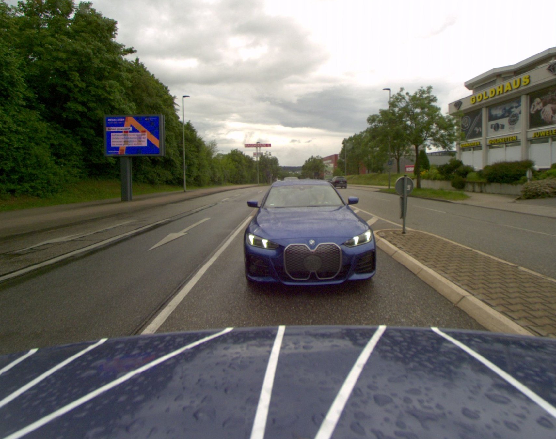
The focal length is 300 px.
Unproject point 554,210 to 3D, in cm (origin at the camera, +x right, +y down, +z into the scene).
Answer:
(1223, -45, 1299)

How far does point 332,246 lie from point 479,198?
19.7 meters

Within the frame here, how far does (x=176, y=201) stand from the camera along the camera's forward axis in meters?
21.4

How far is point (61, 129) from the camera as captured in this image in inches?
802

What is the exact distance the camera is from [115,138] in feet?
63.3

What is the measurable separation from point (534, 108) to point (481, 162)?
8.68 metres

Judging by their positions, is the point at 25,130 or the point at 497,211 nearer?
the point at 497,211

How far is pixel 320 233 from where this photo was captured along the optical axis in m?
4.06

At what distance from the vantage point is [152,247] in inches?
306

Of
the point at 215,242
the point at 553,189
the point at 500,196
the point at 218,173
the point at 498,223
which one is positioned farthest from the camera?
the point at 218,173

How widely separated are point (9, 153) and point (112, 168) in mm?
11001

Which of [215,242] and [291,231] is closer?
[291,231]

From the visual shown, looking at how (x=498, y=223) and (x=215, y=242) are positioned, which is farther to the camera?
(x=498, y=223)

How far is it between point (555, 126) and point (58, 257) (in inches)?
1337

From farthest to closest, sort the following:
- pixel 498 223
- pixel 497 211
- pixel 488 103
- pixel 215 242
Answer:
1. pixel 488 103
2. pixel 497 211
3. pixel 498 223
4. pixel 215 242

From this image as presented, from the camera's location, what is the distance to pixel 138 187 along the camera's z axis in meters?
31.1

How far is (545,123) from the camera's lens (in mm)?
24743

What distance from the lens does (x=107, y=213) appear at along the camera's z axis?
14.5 m

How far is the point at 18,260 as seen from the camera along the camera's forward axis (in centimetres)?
692

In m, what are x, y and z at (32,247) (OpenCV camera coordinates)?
(-6.60, 0.69, 8.30)

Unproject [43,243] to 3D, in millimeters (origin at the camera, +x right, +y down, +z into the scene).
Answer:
(-6603, 620, 8670)

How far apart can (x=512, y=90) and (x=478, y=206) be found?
2044 centimetres

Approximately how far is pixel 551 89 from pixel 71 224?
35.4 m
